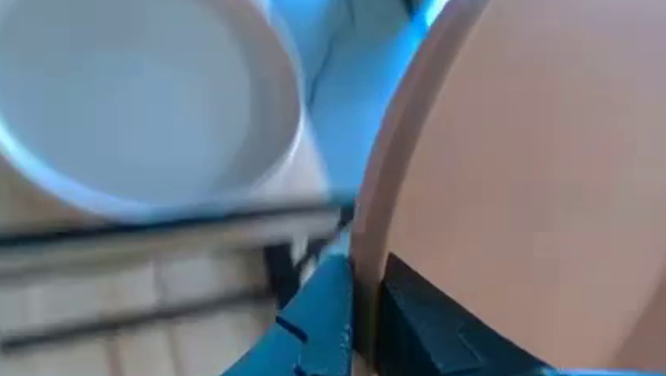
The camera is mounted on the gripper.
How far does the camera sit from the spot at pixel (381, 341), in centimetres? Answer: I'd say 9 centimetres.
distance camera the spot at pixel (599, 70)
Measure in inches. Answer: 6 inches from the camera.
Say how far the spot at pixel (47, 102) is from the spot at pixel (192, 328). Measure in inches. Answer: Roughly 8 inches.
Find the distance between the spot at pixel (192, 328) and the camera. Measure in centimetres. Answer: Roughly 41 centimetres from the viewpoint.
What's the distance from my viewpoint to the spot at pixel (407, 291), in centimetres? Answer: The camera is 9 centimetres from the spot at pixel (407, 291).
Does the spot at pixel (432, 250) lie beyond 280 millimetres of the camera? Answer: No.
